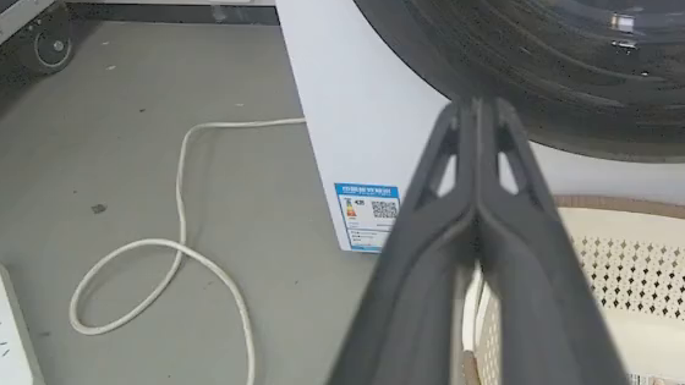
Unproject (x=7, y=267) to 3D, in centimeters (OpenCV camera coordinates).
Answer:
(-41.3, 8.7, 88.8)

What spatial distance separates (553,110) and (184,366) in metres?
0.483

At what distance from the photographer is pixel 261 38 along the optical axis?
3.890ft

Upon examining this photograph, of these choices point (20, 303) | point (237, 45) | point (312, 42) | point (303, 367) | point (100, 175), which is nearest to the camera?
point (312, 42)

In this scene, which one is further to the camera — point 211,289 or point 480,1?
point 211,289

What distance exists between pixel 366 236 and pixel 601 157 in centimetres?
30.3

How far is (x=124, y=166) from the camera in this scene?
98.6 centimetres

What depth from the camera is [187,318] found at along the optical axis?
762mm

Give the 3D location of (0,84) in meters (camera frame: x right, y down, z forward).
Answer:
(-0.620, -0.205, 1.238)

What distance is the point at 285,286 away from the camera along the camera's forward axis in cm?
75.9

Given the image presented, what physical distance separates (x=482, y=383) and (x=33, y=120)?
945mm

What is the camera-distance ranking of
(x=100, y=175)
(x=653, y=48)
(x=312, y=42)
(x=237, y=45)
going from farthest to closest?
(x=237, y=45) > (x=100, y=175) > (x=312, y=42) > (x=653, y=48)

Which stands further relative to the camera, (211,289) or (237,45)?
(237,45)

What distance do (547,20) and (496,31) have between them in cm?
4.5

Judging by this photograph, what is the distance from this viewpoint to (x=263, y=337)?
720mm

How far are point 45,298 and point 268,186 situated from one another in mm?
283

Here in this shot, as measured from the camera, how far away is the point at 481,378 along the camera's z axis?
1.542 ft

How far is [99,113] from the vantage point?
1109mm

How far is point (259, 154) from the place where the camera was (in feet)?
3.077

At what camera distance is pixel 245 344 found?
71.9 centimetres

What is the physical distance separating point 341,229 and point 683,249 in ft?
1.195

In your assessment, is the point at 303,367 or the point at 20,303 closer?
the point at 303,367

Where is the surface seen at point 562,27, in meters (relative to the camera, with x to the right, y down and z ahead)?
(0.169, -0.126, 0.436)
